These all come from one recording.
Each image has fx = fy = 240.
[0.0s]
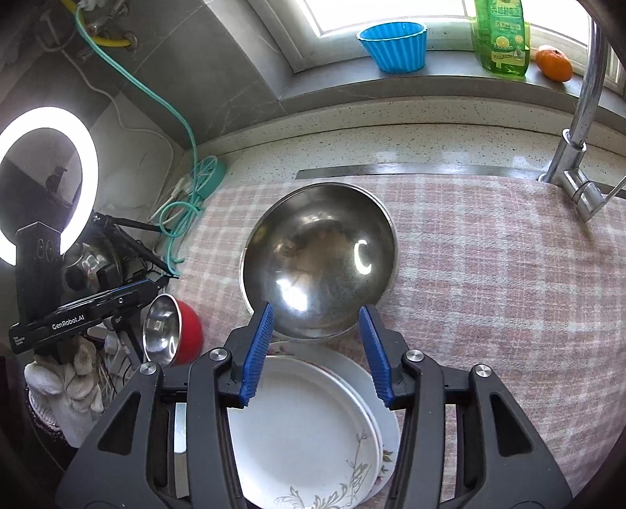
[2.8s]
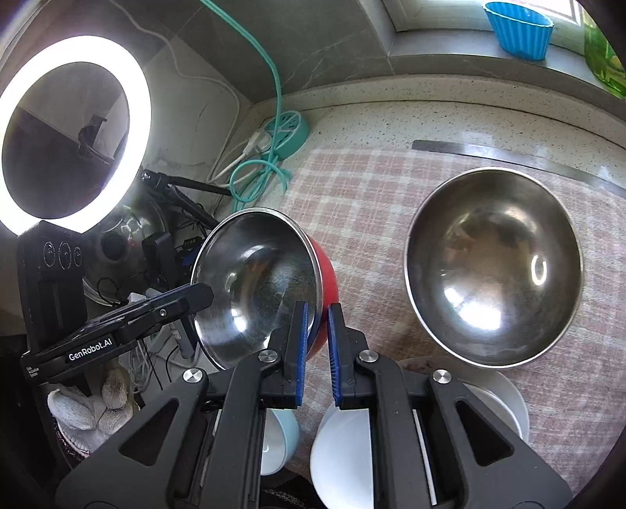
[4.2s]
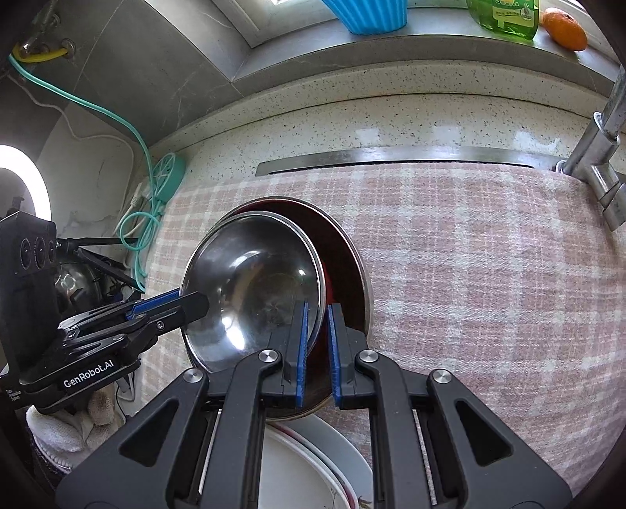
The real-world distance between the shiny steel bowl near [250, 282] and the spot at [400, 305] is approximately 11.1 centimeters.
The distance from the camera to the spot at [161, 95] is 29.5 centimeters.
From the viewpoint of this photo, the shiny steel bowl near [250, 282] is 17.3 centimeters away.
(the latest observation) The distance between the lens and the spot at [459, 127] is 20.7 centimeters.
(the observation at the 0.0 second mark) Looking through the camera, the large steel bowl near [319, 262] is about 21.4 centimeters away.
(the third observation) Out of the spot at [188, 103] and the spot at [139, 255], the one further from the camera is the spot at [139, 255].
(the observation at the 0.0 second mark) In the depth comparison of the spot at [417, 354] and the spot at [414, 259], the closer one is the spot at [417, 354].
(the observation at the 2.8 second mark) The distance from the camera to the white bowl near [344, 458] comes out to 16.0 centimeters.
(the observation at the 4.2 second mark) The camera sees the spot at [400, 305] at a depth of 16.6 centimeters.
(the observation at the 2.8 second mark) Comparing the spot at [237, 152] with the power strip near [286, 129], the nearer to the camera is the power strip near [286, 129].
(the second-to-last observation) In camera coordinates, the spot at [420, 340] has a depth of 19.3 centimeters.
